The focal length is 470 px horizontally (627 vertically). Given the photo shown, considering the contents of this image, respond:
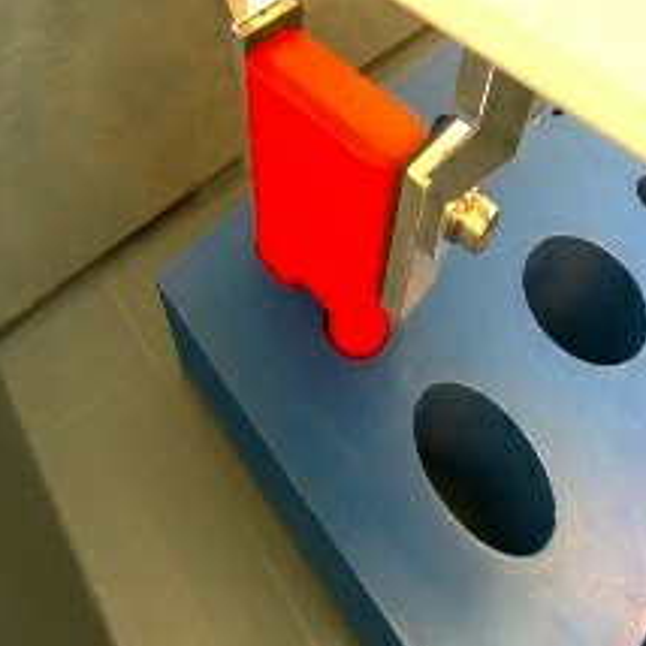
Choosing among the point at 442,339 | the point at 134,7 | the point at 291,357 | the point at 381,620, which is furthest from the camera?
the point at 134,7

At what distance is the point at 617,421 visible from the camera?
0.526 ft

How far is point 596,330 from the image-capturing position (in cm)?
19.8

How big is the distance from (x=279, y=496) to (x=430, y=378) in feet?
0.190

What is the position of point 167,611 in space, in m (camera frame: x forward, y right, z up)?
(0.166, -0.055, -0.077)

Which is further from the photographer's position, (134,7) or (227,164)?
(227,164)

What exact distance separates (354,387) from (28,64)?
17.9 cm

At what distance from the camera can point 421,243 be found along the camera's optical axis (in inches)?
5.56

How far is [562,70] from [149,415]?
174 mm

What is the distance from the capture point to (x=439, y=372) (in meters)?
0.154

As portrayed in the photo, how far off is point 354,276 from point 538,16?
9.0 centimetres

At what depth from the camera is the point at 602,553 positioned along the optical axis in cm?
13.3

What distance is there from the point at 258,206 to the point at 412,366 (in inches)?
3.03

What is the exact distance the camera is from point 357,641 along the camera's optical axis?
0.537ft

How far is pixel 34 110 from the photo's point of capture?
204 millimetres

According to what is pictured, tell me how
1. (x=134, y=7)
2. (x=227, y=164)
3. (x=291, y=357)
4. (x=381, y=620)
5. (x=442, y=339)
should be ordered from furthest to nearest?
(x=227, y=164)
(x=134, y=7)
(x=291, y=357)
(x=442, y=339)
(x=381, y=620)

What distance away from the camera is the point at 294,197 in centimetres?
16.7

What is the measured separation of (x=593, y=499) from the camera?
0.144 meters

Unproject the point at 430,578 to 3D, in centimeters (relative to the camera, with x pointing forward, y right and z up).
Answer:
(12.8, 2.9, -5.1)

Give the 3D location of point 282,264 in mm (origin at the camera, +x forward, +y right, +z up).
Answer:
(192, -17, 18)

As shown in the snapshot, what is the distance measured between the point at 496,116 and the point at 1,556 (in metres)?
0.171

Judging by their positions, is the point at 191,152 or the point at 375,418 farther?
the point at 191,152

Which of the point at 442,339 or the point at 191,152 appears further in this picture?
the point at 191,152
